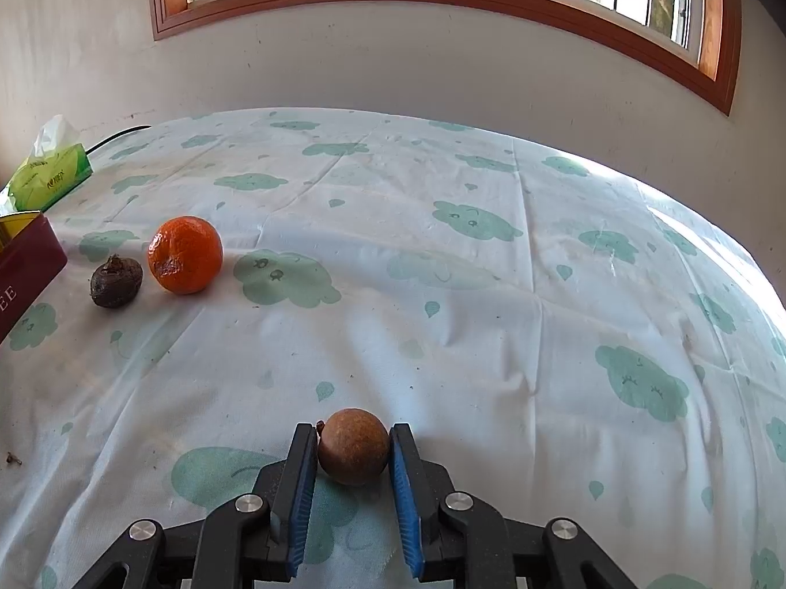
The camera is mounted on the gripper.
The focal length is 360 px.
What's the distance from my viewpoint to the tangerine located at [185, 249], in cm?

16.2 cm or so.

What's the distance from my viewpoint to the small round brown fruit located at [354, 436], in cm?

10.9 cm or so.

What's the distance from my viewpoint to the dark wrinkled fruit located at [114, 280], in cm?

17.0 cm or so.

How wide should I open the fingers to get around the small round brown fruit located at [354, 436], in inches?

Around 0.9 in across.

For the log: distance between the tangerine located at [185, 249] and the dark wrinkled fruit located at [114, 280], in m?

Roughly 0.054 m in a straight line.

